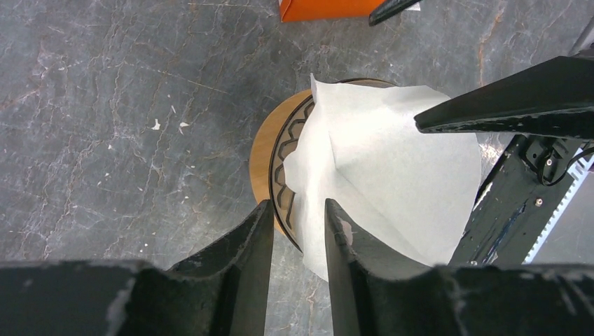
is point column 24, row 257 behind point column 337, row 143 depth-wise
Yes
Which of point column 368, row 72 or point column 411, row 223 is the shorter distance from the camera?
point column 411, row 223
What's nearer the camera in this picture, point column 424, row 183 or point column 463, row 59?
point column 424, row 183
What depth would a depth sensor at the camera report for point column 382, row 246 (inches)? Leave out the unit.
3.5
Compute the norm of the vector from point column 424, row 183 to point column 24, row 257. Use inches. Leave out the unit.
13.6
